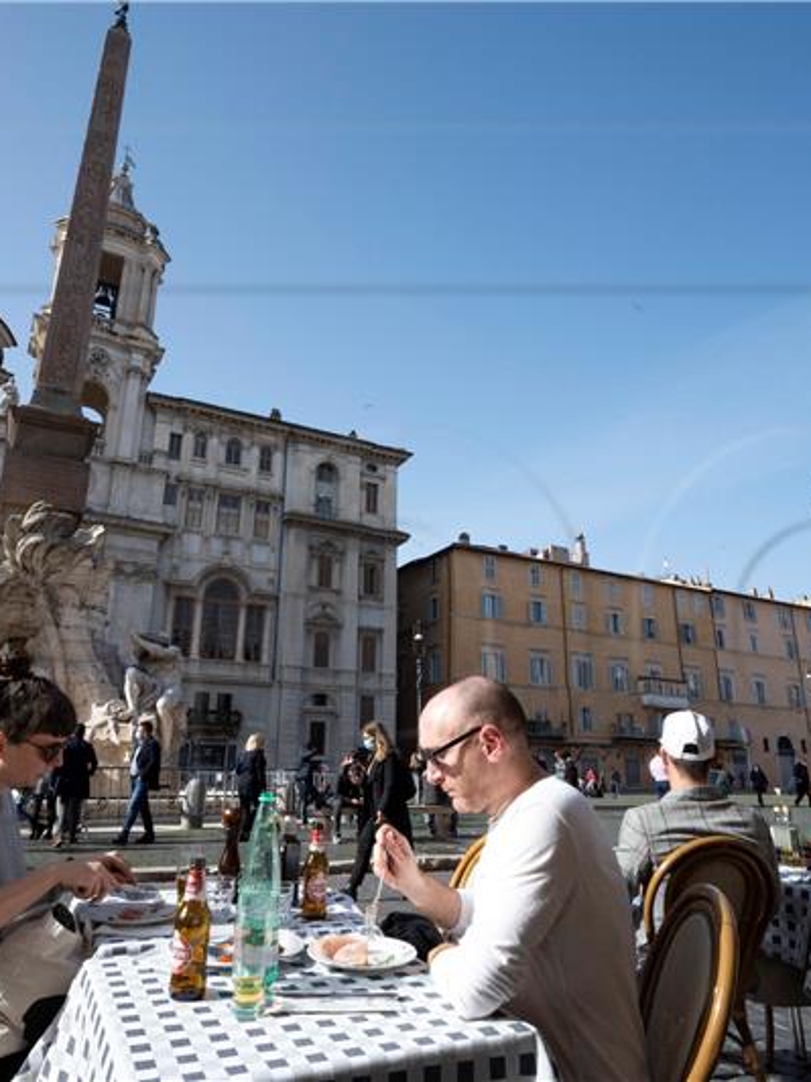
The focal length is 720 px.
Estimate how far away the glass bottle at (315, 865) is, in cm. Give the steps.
Opposite edges: (316, 822), (312, 920)
Physical span ≈ 34.6 cm
Apparent span = √((316 - 312)² + (920 - 822)²) = 98 px
Distance = focal length · physical span / apparent span = 720 · 34.6 / 98 = 254.2 cm
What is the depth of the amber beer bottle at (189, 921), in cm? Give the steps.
Opposite edges: (196, 858), (186, 1001)
Physical span ≈ 33.7 cm
Apparent span = √((196 - 186)² + (1001 - 858)²) = 143 px
Distance = focal length · physical span / apparent span = 720 · 33.7 / 143 = 169.7 cm
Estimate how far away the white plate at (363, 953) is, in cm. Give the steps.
Opposite edges: (308, 952), (417, 956)
Physical span ≈ 29.4 cm
Apparent span = √((417 - 308)² + (956 - 952)²) = 109 px
Distance = focal length · physical span / apparent span = 720 · 29.4 / 109 = 194.2 cm
